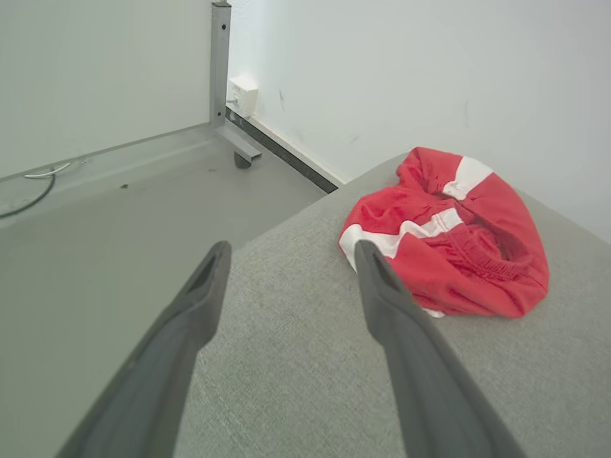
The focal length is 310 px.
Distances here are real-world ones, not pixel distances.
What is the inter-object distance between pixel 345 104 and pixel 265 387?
2.255 feet

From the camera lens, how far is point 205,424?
0.193 m

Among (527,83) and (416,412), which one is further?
(527,83)

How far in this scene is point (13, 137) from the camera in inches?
20.98

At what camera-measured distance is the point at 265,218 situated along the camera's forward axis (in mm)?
786

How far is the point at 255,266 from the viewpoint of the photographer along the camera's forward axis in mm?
274

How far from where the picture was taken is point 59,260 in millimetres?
548

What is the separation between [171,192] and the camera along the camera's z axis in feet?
2.489

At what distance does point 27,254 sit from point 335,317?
626 millimetres

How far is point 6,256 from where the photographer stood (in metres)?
0.524

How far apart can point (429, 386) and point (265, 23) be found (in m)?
0.930

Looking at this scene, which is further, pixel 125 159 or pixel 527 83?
pixel 125 159

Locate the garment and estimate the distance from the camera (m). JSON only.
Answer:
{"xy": [454, 236], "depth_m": 0.254}

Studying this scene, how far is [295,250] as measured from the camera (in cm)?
29.0

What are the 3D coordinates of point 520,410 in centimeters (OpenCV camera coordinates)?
(15.2, 12.8, 21.2)

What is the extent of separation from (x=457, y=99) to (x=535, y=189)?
221 mm

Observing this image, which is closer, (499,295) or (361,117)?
(499,295)

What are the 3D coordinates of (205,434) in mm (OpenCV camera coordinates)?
(-65, 134, 190)
